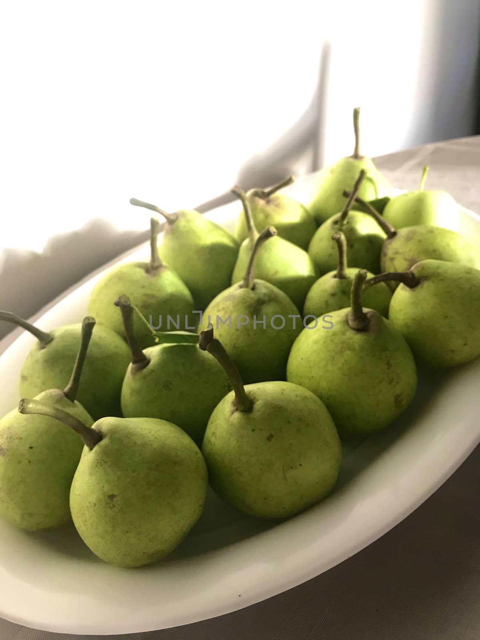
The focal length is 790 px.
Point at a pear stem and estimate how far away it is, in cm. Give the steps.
Location: (228, 367)
Edge pixels: (204, 329), (250, 410)
Apparent span = √((250 − 204)² + (410 − 329)²) = 93 px
Physical span ≈ 3.3 cm
Depth = focal length × physical span ÷ apparent span = 790 × 3.3 ÷ 93 = 28.0 cm
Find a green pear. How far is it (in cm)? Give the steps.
Location: (133, 486)
Edge pixels: (37, 400), (175, 547)
Apparent span = √((175 − 37)² + (547 − 400)²) = 202 px
Physical span ≈ 7.0 cm
Depth = focal length × physical span ÷ apparent span = 790 × 7.0 ÷ 202 = 27.4 cm
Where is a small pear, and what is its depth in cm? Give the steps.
Location: (269, 444)
Edge pixels: (202, 331), (307, 508)
Apparent span = √((307 − 202)² + (508 − 331)²) = 206 px
Physical span ≈ 7.5 cm
Depth = focal length × physical span ÷ apparent span = 790 × 7.5 ÷ 206 = 28.8 cm
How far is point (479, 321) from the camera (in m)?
0.319
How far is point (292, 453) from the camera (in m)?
0.282
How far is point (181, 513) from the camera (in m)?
0.276
